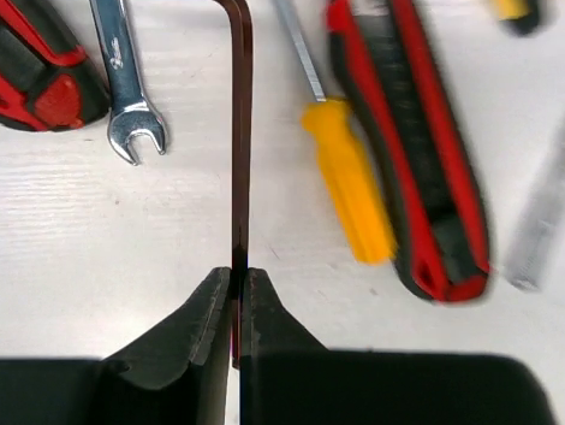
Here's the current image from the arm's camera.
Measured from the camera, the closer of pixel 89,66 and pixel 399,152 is pixel 89,66.
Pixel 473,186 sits 17.8 cm from the camera.
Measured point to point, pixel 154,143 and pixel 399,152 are 8.7 cm apart.
